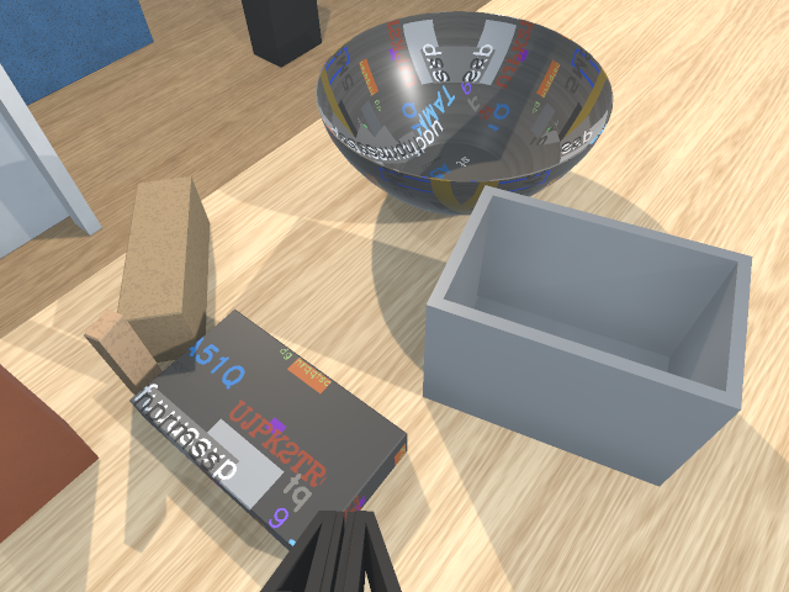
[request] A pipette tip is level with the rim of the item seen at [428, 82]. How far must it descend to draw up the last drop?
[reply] 3.1 inches
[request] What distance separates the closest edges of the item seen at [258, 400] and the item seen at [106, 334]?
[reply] 0.4 inches
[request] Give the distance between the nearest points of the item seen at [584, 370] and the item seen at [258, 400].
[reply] 1.2 inches
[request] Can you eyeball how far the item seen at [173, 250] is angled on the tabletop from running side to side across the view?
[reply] 80°
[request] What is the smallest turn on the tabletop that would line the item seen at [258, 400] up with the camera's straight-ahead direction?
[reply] 50°
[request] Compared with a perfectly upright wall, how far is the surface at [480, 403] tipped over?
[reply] 0°
